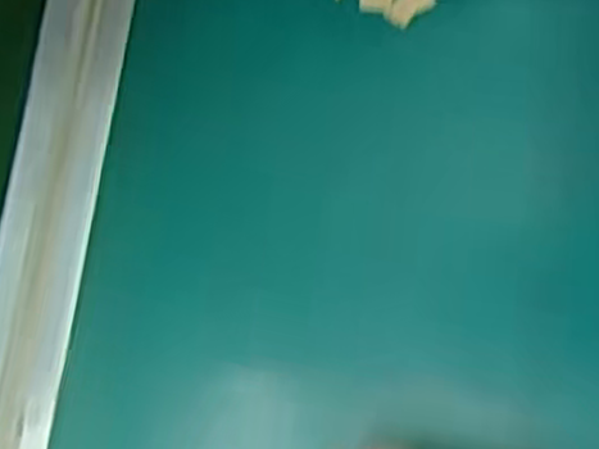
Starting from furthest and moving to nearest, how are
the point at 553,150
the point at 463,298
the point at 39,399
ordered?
the point at 463,298 > the point at 553,150 > the point at 39,399

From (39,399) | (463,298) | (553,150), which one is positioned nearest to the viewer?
(39,399)

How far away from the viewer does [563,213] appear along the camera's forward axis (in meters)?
0.70

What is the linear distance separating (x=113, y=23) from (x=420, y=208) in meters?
0.32

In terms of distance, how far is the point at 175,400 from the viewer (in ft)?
2.37

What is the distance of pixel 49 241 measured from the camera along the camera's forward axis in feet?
1.35

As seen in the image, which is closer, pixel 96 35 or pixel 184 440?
pixel 96 35

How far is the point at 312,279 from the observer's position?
71.3 cm

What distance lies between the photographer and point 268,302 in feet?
2.34

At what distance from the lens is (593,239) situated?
2.310ft

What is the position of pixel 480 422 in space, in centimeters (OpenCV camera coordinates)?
(13.8, 15.2, 76.1)

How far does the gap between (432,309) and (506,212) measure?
0.312 ft

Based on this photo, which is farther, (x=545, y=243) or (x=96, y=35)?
(x=545, y=243)

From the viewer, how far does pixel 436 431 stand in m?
0.77

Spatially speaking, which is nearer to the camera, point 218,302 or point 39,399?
point 39,399

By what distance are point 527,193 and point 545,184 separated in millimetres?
14

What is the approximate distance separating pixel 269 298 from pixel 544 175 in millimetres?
211

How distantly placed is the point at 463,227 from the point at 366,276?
79 millimetres

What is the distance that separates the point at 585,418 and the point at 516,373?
0.210 feet

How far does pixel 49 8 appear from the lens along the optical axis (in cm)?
39.5

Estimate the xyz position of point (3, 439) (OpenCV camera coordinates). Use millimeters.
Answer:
(-114, 83, 402)

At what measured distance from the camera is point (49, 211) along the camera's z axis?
1.347 feet

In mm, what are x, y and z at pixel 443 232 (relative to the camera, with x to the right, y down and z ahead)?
(102, 6, 705)
